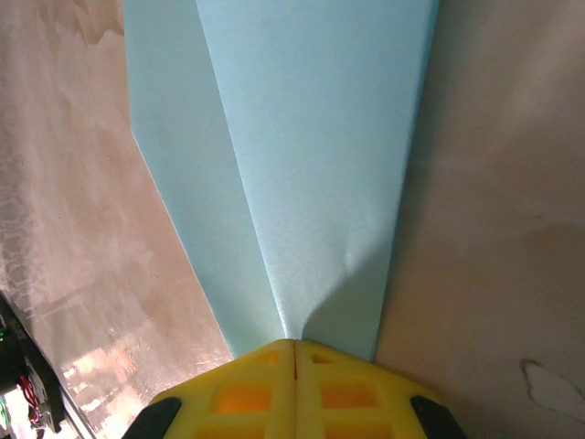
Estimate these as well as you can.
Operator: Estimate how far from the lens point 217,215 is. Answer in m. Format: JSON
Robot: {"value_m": 0.10}
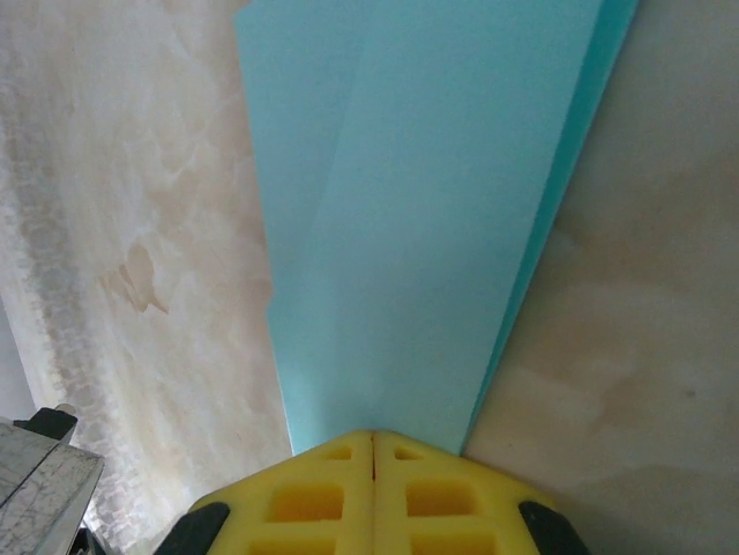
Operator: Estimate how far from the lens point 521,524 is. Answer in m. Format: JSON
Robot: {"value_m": 0.06}
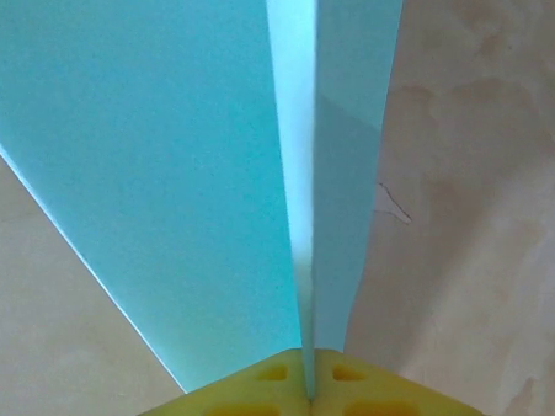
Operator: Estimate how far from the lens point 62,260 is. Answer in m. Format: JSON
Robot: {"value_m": 0.09}
